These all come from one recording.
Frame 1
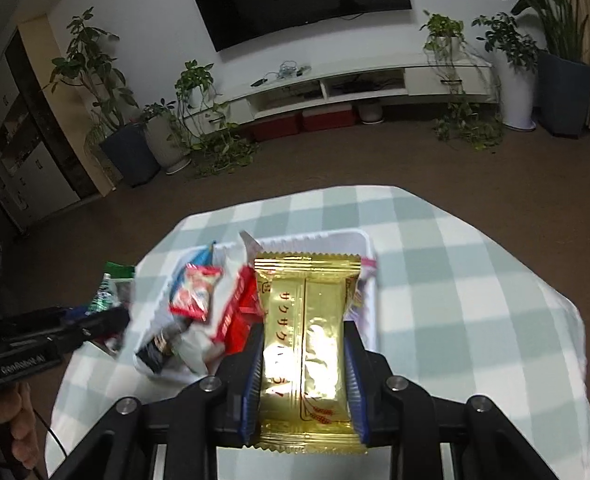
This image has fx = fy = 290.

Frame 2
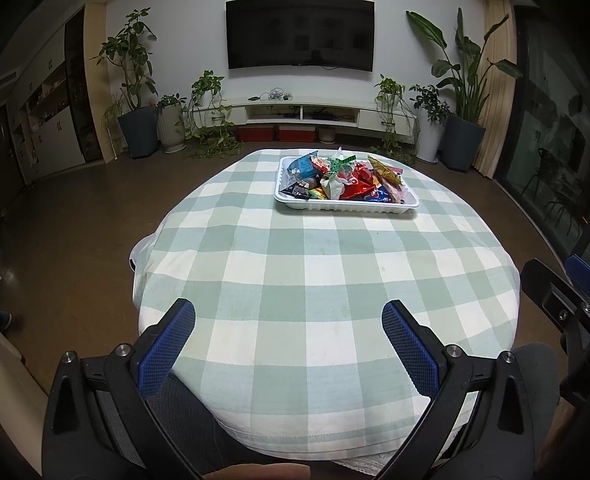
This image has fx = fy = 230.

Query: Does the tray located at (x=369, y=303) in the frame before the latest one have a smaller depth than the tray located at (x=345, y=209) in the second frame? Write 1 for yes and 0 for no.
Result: 1
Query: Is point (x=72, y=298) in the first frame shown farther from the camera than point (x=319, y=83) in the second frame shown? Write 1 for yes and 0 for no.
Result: 0
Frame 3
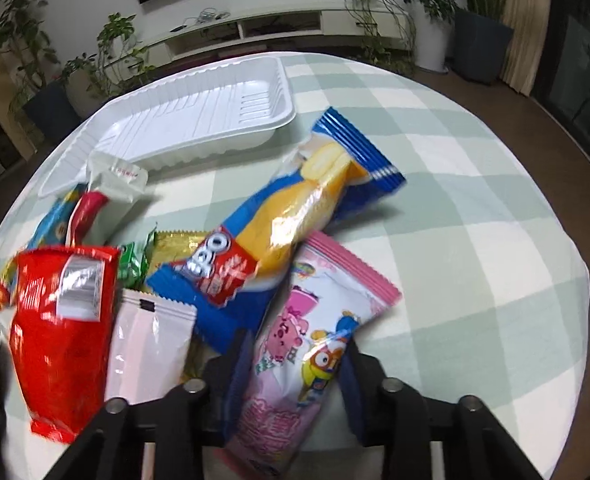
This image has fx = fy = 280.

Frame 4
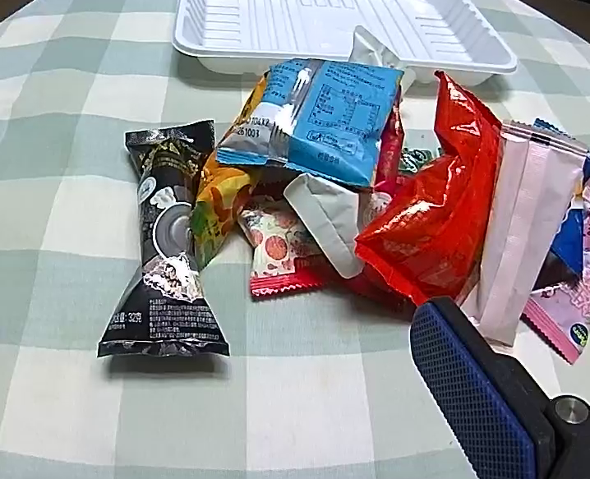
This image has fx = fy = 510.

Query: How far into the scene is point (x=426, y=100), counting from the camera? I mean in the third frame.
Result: approximately 271 millimetres
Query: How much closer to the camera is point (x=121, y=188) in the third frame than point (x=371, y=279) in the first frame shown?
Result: 118 millimetres
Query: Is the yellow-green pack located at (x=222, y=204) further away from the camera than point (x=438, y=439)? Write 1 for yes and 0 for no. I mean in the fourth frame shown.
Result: 1
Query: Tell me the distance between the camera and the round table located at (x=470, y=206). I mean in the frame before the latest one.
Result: approximately 168 millimetres
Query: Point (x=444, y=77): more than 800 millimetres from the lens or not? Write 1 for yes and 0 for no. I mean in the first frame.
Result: 1
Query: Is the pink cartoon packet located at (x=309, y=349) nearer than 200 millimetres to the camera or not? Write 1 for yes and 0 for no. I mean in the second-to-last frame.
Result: 1
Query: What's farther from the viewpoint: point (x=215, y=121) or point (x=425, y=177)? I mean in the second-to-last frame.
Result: point (x=215, y=121)
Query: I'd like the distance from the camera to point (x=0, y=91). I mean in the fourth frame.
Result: approximately 324 millimetres
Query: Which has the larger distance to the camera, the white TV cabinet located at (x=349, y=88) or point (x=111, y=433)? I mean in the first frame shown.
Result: the white TV cabinet located at (x=349, y=88)
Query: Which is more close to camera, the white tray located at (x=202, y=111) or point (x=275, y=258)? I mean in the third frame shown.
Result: point (x=275, y=258)
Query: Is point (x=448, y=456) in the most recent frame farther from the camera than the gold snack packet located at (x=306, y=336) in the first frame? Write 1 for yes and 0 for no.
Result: 1
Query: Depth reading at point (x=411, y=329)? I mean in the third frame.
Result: approximately 125 millimetres
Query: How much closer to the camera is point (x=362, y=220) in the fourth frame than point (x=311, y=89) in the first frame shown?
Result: 1551 millimetres
